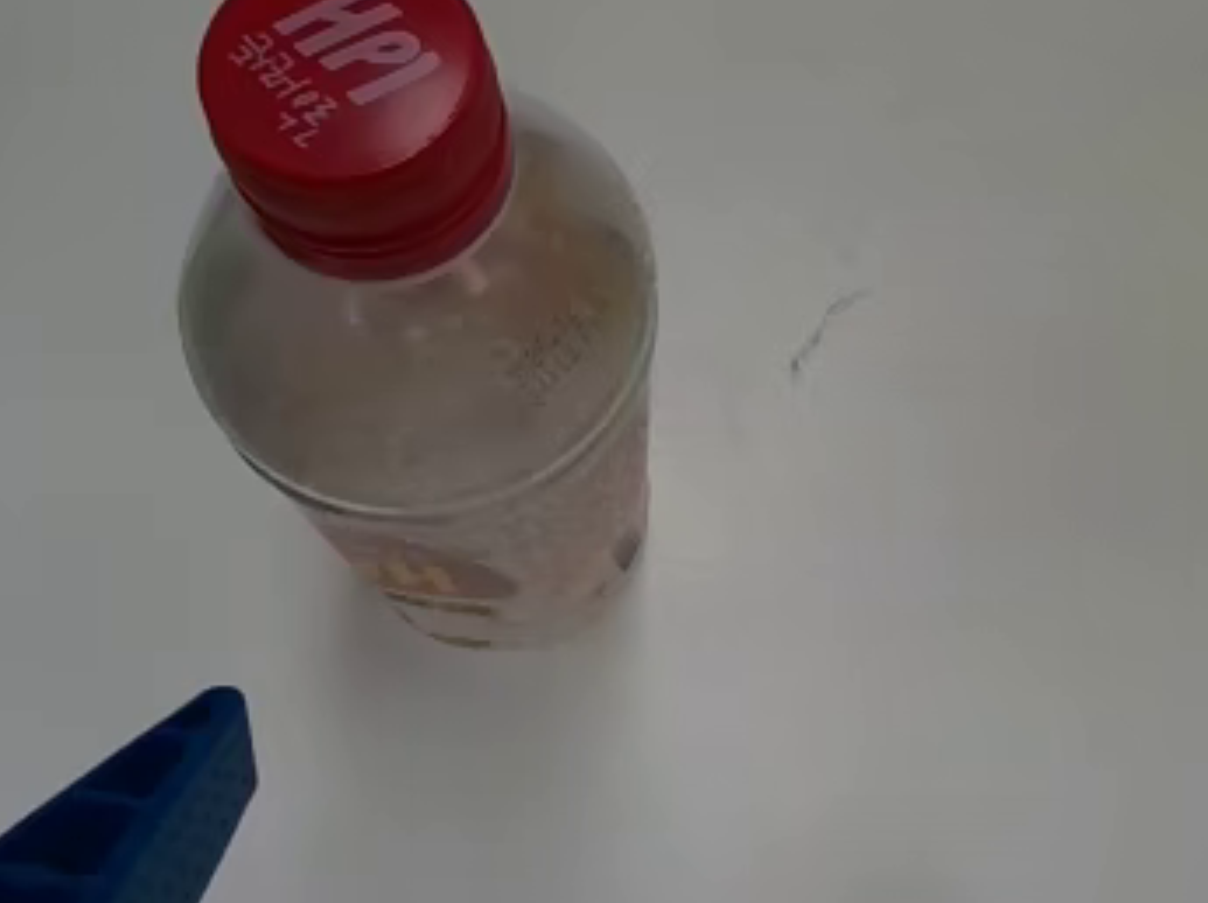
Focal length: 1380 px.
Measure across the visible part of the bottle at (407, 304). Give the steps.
Actual size ≈ 6.3 cm
Edges: (240, 454), (587, 143)
Size in the image = √((587 − 240)² + (454 − 143)²) = 466 px
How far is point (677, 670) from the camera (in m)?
0.325
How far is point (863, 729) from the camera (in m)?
0.325
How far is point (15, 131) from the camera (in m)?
0.348
